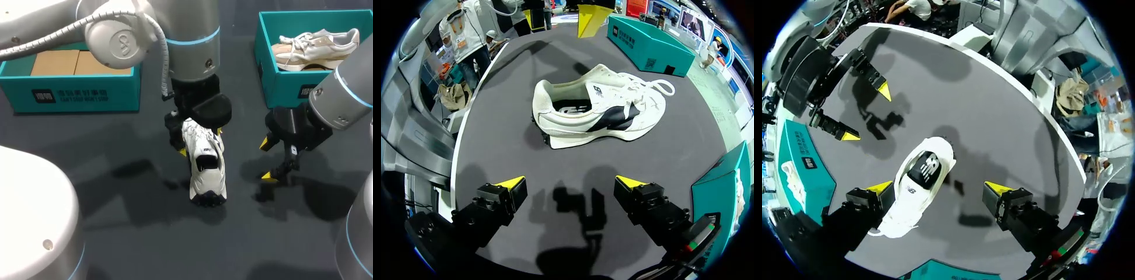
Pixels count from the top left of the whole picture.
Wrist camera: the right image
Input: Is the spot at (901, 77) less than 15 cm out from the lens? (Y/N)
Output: N
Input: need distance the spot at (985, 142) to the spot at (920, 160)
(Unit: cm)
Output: 16.7 cm
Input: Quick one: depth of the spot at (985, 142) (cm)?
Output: 30.6 cm
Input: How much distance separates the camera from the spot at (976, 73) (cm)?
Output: 33.2 cm
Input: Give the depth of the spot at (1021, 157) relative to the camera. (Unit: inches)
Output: 12.0 in
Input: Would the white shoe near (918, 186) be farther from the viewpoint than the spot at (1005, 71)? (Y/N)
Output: N
